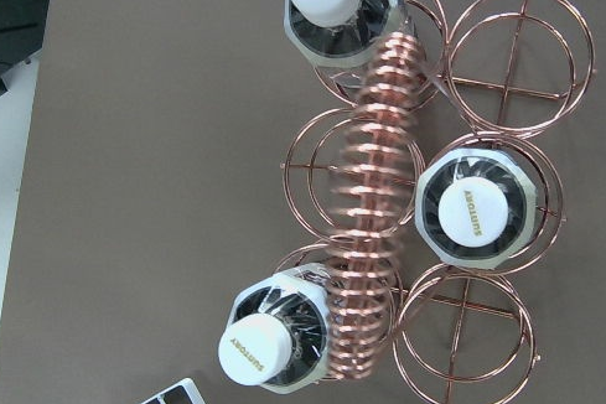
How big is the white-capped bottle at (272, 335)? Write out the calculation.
Real span ≈ 6.3 cm
Edge pixels: (272, 389), (273, 275)
Apparent span = √((273 - 272)² + (389 - 275)²) = 114 px
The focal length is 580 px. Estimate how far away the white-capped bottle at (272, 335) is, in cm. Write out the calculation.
Depth = focal length × real span / apparent span = 580 × 6.3 / 114 = 32.1 cm
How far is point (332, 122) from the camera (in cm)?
46.4
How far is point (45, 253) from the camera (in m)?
0.502
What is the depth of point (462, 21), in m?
0.447
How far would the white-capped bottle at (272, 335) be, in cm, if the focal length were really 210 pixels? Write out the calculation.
Depth = focal length × real span / apparent span = 210 × 6.3 / 114 = 11.6 cm
